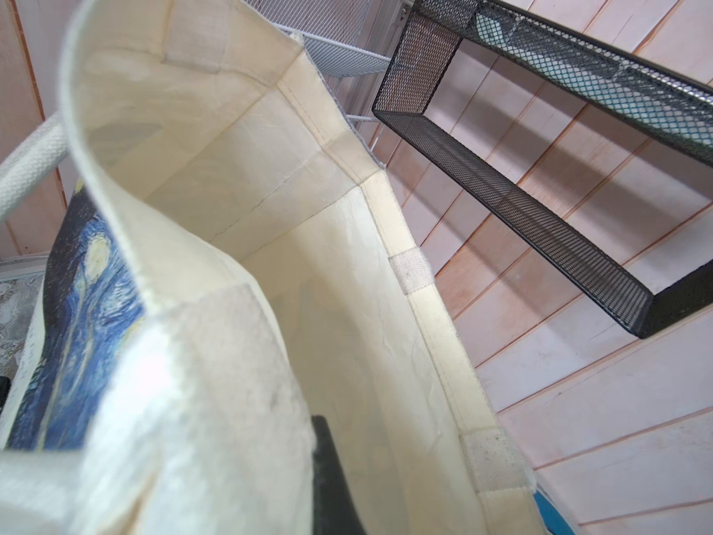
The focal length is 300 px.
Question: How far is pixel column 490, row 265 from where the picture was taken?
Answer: Around 49.8 centimetres.

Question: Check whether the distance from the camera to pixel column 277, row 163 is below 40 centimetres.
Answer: yep

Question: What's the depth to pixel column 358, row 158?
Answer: 19.8 centimetres.

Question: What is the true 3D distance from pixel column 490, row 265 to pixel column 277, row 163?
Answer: ~40.4 centimetres

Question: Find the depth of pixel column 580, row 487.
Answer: Roughly 45.8 centimetres from the viewpoint.

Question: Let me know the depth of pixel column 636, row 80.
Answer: Somewhere near 26.7 centimetres.

